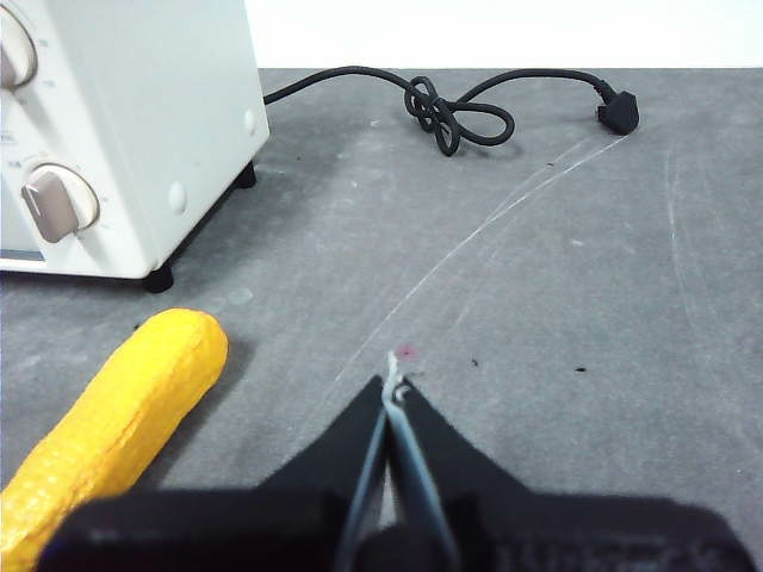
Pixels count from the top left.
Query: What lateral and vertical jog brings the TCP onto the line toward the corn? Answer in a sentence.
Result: Pointing the fingers straight at the corn calls for a shift of 11.1 centimetres left and 5.7 centimetres down.
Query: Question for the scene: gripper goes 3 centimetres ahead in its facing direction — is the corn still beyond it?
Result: Yes.
